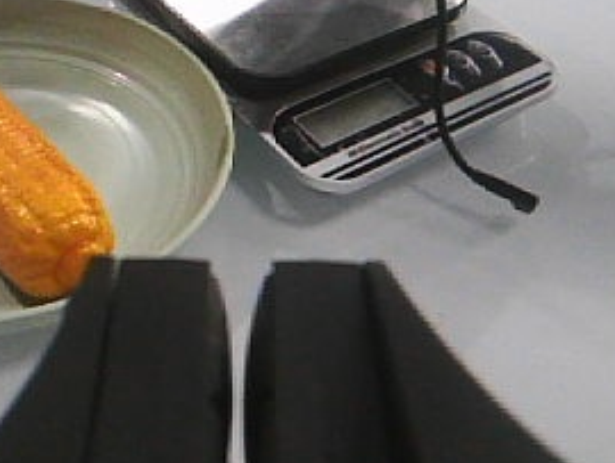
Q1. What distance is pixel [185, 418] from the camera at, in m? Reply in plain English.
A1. It's 0.089 m away.

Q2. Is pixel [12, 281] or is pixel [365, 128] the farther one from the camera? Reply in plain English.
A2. Pixel [365, 128] sits farther back.

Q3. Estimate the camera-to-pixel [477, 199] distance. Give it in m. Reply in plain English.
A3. Its depth is about 0.480 m.

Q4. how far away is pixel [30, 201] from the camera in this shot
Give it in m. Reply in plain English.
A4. The camera is 0.388 m from pixel [30, 201].

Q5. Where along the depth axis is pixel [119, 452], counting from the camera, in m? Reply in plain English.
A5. Its depth is about 0.085 m.

